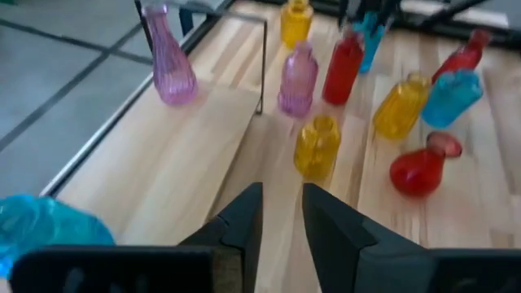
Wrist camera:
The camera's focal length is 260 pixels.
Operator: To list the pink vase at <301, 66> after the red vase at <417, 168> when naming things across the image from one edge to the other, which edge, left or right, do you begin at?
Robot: Right
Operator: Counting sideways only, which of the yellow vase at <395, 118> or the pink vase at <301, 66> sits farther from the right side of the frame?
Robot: The pink vase
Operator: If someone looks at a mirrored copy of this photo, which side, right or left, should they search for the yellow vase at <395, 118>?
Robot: Left
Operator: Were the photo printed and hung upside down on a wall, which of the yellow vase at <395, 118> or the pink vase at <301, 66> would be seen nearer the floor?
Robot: The pink vase
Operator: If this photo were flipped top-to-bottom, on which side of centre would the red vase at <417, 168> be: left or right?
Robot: Right
